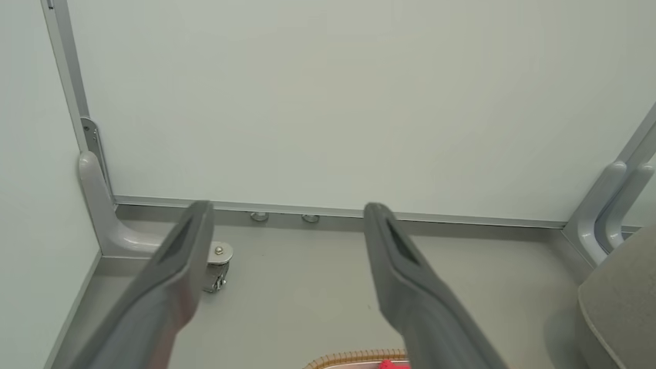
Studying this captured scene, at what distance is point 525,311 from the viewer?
0.733 meters

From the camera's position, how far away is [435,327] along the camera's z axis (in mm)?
72

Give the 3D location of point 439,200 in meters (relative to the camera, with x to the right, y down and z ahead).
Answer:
(0.216, 0.032, 0.770)

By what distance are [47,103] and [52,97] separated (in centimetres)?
1.2

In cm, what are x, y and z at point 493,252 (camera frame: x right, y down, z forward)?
(35.2, 14.6, 85.1)

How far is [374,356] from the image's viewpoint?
0.435 m

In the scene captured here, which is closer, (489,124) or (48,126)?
(48,126)

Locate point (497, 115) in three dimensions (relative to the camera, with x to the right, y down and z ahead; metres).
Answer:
(0.281, -0.116, 0.670)

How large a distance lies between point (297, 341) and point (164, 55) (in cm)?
47.9

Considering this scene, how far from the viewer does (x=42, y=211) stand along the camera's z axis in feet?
1.251

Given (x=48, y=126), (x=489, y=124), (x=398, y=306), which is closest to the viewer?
(x=398, y=306)

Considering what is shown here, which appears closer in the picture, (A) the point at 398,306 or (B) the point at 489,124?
(A) the point at 398,306

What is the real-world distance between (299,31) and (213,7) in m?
0.121

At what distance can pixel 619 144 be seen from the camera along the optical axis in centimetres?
74.8

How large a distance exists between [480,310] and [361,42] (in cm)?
51.2

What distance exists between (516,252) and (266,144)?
59.9 cm

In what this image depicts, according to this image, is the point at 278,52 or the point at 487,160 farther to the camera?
the point at 487,160

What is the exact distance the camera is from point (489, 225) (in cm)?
83.3

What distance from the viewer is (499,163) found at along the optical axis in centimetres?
73.3

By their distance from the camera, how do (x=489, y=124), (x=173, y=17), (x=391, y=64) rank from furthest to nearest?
(x=489, y=124)
(x=391, y=64)
(x=173, y=17)

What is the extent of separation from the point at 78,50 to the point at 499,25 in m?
0.606

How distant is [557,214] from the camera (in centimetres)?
84.1

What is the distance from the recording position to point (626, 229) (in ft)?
2.933
